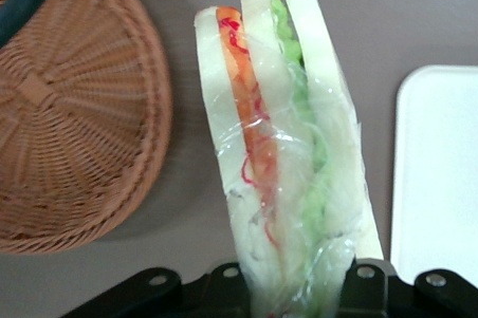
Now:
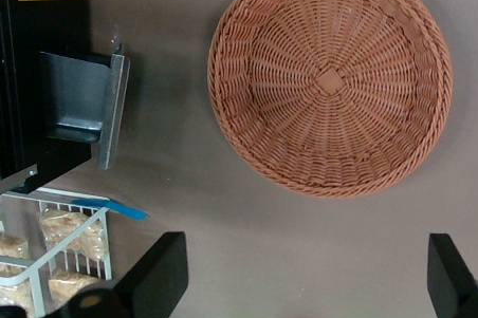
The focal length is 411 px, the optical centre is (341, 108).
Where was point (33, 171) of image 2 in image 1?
out of view
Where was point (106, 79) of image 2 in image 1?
out of view
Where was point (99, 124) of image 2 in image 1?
out of view
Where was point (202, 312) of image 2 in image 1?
out of view
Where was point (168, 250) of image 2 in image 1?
on the gripper
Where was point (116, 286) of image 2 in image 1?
on the gripper
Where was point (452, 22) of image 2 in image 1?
[185, 1]
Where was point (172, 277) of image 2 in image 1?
on the gripper
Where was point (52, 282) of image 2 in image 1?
out of view
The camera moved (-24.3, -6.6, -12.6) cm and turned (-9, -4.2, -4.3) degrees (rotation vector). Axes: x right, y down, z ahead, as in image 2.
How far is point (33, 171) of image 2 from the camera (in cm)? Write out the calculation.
Match in image 1: out of view, so can't triangulate
Estimated depth ≈ 48.8 cm
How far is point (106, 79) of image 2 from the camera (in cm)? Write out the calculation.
Match in image 1: out of view, so can't triangulate
Estimated depth ≈ 50.4 cm
